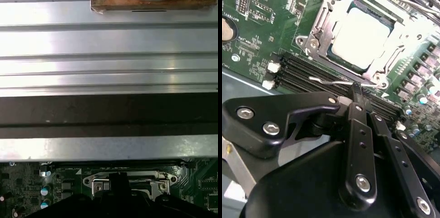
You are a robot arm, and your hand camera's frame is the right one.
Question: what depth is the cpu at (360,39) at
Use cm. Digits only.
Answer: 15.6

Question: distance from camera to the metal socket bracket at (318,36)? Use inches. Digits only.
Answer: 6.4

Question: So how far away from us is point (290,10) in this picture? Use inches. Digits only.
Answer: 6.2

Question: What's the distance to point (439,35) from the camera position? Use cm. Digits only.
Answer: 15.5

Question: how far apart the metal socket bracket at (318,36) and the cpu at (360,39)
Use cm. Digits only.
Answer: 3.8

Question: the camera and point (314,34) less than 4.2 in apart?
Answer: No

